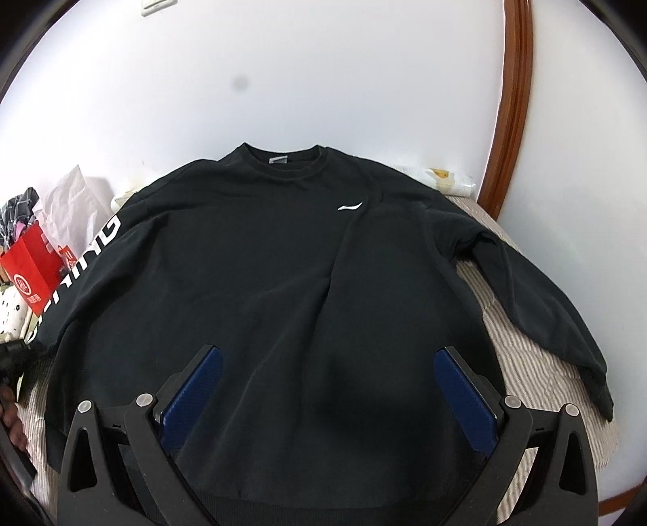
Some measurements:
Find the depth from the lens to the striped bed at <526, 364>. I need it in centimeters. 22.5 cm
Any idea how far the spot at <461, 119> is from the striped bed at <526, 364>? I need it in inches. 21.0 in
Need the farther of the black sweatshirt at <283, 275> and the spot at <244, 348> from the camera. The black sweatshirt at <283, 275>
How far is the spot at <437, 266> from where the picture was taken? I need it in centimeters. 29.1 cm
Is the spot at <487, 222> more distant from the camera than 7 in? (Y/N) Y
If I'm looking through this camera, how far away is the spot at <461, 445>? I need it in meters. 0.149 m
